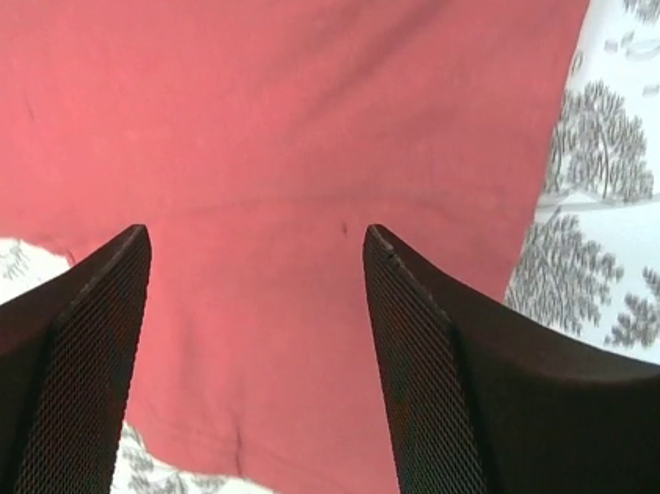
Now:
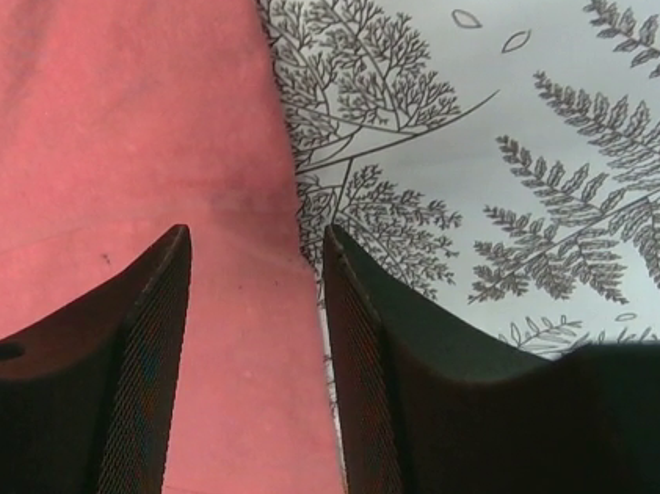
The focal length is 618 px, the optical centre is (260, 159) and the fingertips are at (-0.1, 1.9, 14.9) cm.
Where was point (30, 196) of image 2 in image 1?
[311, 162]
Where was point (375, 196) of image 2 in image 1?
[565, 239]
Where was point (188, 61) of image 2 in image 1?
[498, 101]
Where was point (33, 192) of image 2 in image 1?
[316, 159]
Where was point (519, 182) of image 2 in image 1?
out of view
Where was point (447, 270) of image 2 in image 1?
[597, 311]
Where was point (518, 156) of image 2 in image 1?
out of view
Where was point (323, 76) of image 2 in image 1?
[565, 144]
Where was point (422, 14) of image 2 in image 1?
[650, 122]
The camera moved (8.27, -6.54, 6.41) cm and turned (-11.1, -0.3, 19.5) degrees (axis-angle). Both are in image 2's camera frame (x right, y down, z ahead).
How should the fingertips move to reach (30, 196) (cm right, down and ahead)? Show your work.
Same point in image 1: (311, 162)
Lens distortion: small
With the camera's turn undone = (311, 162) rotated by (11.1, 0.3, -19.5) degrees = (293, 25)
Parallax in x = 293 - 30 = 263 px
Pixels from centre = 293 - 260 = 33 px
Depth = (focal length · move right - pixels from centre · move ahead) / parallax = (618 · 8.27 - 33 · 6.41) / 263 = (5110.86 - 211.53) / 263 = 4899.33 / 263 = 18.6 cm
Right of the camera = (x - centre x) · depth / focal length = (30 - 260) · 18.6 / 618 = -6.9 cm
Down from the camera = (y - centre y) · depth / focal length = (196 - 159) · 18.6 / 618 = 1.1 cm
Offset = (right, down, depth) - fingertips = (-6.9, 1.1, 18.6) - (-0.1, 1.9, 14.9) = (-6.8, -0.8, 3.7) cm
Would closing now pinch that exact spot? no
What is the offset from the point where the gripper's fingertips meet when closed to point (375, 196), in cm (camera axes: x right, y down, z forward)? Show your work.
Same point in image 1: (565, 239)
Lens distortion: small
With the camera's turn undone = (565, 239) rotated by (11.1, 0.3, -19.5) degrees = (561, 13)
Parallax in x = 561 - 375 = 186 px
Pixels from centre = 561 - 260 = 301 px
Depth = (focal length · move right - pixels from centre · move ahead) / parallax = (618 · 8.27 - 301 · 6.41) / 186 = (5110.86 - 1929.41) / 186 = 3181.45 / 186 = 17.1 cm
Right of the camera = (x - centre x) · depth / focal length = (375 - 260) · 17.1 / 618 = 3.2 cm
Down from the camera = (y - centre y) · depth / focal length = (196 - 159) · 17.1 / 618 = 1.0 cm
Offset = (right, down, depth) - fingertips = (3.2, 1.0, 17.1) - (-0.1, 1.9, 14.9) = (3.3, -0.9, 2.2) cm
Would closing now pinch that exact spot? no
